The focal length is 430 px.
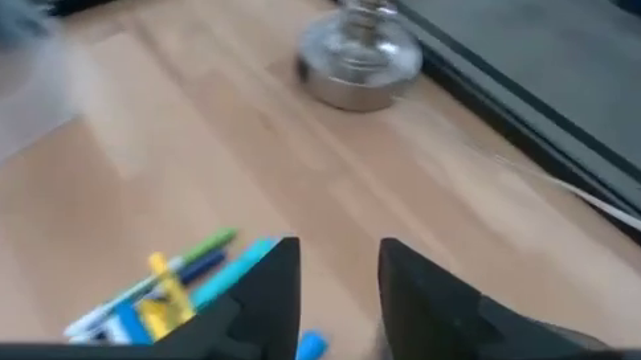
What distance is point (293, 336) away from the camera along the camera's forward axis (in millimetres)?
85

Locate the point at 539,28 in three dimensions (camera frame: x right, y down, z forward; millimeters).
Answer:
(1068, -739, 2157)

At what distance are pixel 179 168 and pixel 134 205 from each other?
5.1cm

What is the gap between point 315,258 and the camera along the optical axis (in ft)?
1.12

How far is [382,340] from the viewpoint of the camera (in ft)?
1.01

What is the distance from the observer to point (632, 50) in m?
2.13

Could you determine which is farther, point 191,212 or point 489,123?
point 489,123

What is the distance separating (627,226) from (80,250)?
462 mm

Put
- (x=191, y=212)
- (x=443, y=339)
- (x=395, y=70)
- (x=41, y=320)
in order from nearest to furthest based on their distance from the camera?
(x=443, y=339) < (x=41, y=320) < (x=191, y=212) < (x=395, y=70)

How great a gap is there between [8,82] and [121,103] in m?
0.11

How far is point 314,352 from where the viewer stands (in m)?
0.28

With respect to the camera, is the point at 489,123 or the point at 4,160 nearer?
the point at 4,160

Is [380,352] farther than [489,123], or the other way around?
[489,123]

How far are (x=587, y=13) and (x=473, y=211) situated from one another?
2.43 metres

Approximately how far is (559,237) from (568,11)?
2.37m

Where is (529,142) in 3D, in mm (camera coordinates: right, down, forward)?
(203, -36, 427)

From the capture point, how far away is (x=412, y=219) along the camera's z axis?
0.37 m

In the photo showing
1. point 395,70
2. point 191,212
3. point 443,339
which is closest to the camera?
point 443,339

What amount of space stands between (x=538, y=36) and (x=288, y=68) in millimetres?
2052

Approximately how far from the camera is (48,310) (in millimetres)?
288

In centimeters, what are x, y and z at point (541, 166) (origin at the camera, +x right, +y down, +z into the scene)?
(21.3, -1.3, 42.4)

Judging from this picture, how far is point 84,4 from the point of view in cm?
48.5

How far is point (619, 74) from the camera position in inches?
79.07
